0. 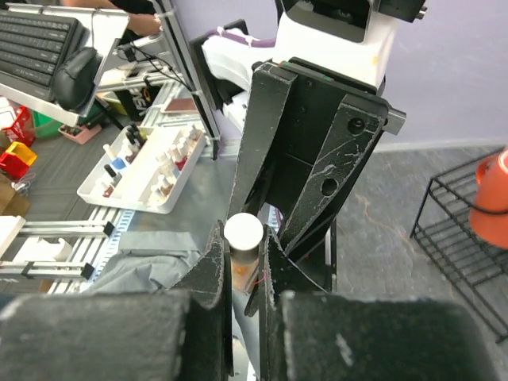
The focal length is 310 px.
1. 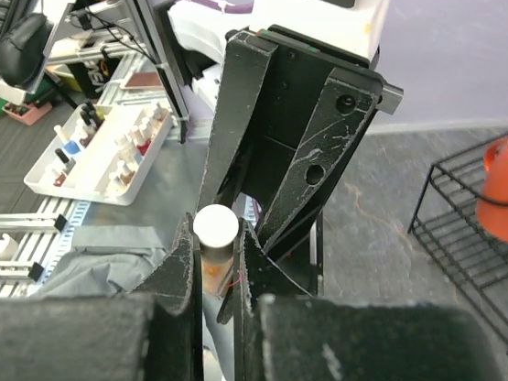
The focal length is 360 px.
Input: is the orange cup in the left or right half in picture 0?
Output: right
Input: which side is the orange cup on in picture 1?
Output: right
